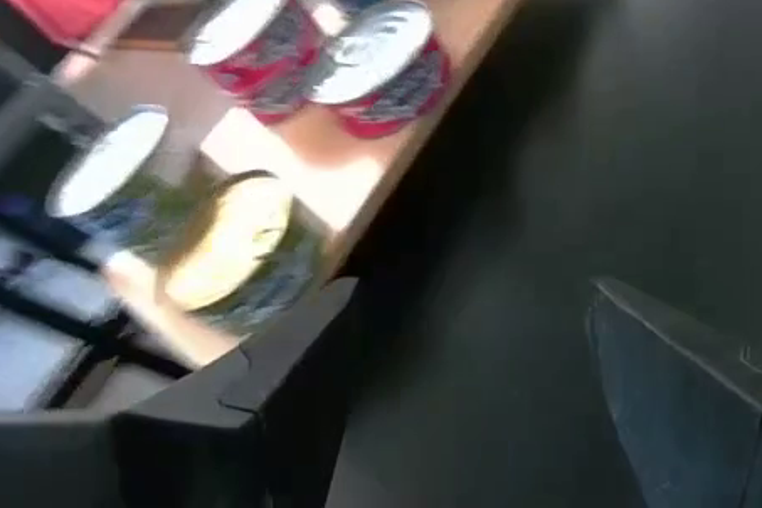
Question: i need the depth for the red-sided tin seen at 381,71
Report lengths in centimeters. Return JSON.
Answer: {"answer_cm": 30.2}

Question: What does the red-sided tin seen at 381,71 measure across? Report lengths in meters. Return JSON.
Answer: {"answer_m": 0.072}

